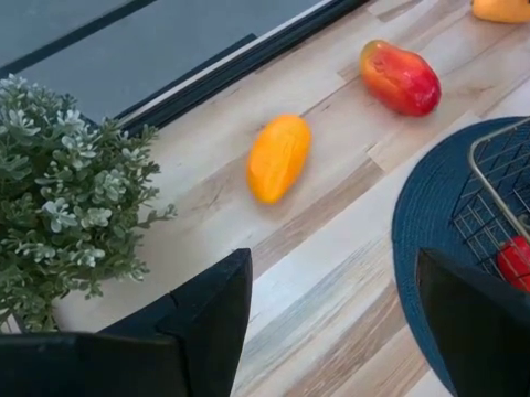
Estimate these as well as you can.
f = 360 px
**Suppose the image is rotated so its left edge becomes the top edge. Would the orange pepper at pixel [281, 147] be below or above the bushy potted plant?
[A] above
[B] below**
B

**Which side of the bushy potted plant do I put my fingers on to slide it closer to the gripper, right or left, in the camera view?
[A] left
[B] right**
A

